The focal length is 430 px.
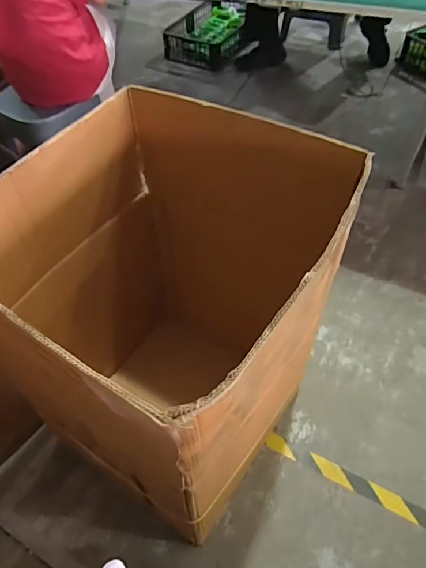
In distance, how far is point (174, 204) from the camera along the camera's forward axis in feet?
3.83

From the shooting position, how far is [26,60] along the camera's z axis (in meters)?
1.38

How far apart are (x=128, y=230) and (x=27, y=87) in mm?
716

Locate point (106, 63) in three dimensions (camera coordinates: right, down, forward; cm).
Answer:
(-36.3, -71.6, 152.0)

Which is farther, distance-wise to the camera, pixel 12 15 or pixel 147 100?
pixel 12 15

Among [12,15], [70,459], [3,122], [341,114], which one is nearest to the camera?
[70,459]

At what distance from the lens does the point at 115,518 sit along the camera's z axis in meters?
1.04

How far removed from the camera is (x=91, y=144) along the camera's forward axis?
0.91 meters

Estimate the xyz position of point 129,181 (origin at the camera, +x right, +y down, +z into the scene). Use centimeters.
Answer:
(-20.7, -24.2, 108.0)

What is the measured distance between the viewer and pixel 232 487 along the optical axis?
1114 millimetres

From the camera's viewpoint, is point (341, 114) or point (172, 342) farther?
point (341, 114)

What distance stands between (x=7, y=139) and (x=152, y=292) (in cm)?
103.5

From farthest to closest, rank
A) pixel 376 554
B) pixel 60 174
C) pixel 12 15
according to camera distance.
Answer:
pixel 12 15
pixel 376 554
pixel 60 174

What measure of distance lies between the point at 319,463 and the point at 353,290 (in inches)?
26.28

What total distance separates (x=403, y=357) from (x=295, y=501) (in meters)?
0.59

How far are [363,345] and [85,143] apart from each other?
1048 mm

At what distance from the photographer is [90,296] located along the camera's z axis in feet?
3.67

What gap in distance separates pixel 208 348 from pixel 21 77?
3.486 feet

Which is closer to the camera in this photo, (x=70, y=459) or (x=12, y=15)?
(x=70, y=459)

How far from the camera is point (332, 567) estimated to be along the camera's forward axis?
100.2cm

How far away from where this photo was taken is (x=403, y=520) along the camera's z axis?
107.6 cm

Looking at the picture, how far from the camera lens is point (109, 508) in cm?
105.7

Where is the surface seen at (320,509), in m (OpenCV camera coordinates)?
(0.286, 0.605, 1.101)
